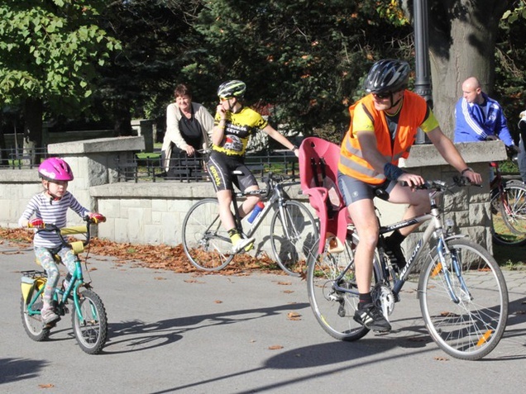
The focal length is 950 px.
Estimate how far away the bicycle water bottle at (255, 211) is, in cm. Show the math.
Edges: (263, 202), (247, 222)
Physical size: about 27.1 cm
Size in the image = sqrt((263 - 247)^2 + (222 - 202)^2) = 26 px
Depth = focal length * physical size / size in the image = 950 * 27.1 / 26 = 990.2 cm
